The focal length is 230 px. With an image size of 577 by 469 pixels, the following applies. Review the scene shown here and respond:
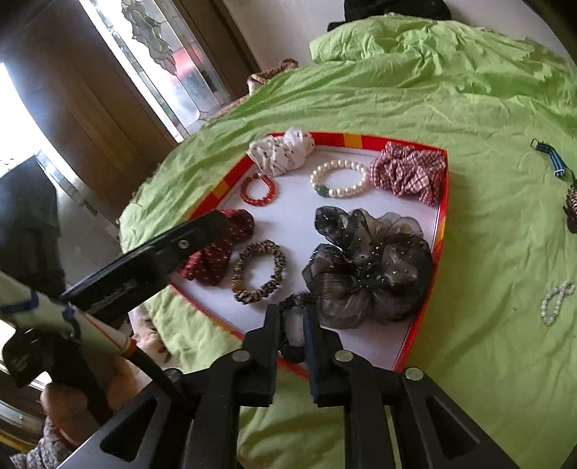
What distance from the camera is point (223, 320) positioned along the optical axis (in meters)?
0.189

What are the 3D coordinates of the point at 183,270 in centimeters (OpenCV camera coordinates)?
(-11.0, 3.6, 22.1)

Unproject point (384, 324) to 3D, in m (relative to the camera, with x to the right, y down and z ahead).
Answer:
(0.069, 0.064, 0.144)

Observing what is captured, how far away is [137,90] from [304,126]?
821 mm

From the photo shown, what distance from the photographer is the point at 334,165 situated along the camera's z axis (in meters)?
0.273

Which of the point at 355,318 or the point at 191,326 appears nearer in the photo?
the point at 355,318

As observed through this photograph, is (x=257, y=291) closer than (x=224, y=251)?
Yes

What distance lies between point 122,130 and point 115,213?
1.178 feet

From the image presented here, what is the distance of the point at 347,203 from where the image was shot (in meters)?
0.230

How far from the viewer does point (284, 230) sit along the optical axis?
234mm

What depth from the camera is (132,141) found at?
2.421 ft

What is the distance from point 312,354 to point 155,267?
7.4 cm

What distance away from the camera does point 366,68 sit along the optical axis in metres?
0.400

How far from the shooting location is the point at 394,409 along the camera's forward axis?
58 mm

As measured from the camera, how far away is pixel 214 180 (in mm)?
350

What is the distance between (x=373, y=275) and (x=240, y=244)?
14.9 cm

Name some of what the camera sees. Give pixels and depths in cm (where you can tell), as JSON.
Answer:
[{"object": "large black sheer scrunchie", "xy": [371, 267], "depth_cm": 13.3}, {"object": "leopard tie", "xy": [260, 272]}, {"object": "small pale bead bracelet", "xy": [558, 302]}, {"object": "thin black hair tie", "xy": [291, 343]}]

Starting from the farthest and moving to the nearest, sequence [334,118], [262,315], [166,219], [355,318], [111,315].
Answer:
[334,118], [166,219], [262,315], [355,318], [111,315]
